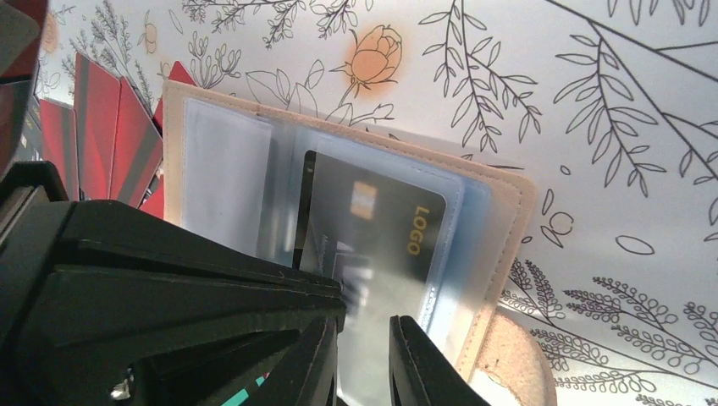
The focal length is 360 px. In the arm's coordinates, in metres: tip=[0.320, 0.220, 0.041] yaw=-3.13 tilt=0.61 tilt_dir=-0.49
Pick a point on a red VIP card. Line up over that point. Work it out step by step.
Red VIP card: at (96, 84)
Going straight down, the gripper lands at: (408, 301)
Gap right in the picture ≈ -0.201 m
Gap up in the picture ≈ 0.088 m
Picture right, in the arm's axes = (cos(yaw), sin(yaw)) = (cos(-3.13), sin(-3.13)) = (-1.000, -0.012)
Picture up, in the arm's axes = (-sin(yaw), cos(yaw)) = (0.012, -1.000)
Move = gap right * picture right + gap up * picture up = -0.201 * (-1.000, -0.012) + 0.088 * (0.012, -1.000) = (0.202, -0.086) m
Target = tip + move = (0.320, 0.220) + (0.202, -0.086) = (0.522, 0.134) m
Length of the move = sqrt(0.202^2 + (-0.086)^2) = 0.220 m
Lined up to begin with (within 0.02 m)? 0.220 >= 0.02, so no
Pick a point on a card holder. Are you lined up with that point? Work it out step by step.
Card holder: at (470, 304)
Going straight down, the gripper lands at: (408, 301)
Gap right in the picture ≈ 0.018 m
Gap up in the picture ≈ 0.002 m
Picture right, in the arm's axes = (cos(yaw), sin(yaw)) = (cos(-3.13), sin(-3.13)) = (-1.000, -0.012)
Picture up, in the arm's axes = (-sin(yaw), cos(yaw)) = (0.012, -1.000)
Move = gap right * picture right + gap up * picture up = 0.018 * (-1.000, -0.012) + 0.002 * (0.012, -1.000) = (-0.018, -0.002) m
Target = tip + move = (0.320, 0.220) + (-0.018, -0.002) = (0.302, 0.218) m
Length of the move = sqrt((-0.018)^2 + (-0.002)^2) = 0.018 m
Lined up (within 0.02 m)? 0.018 < 0.02, so yes
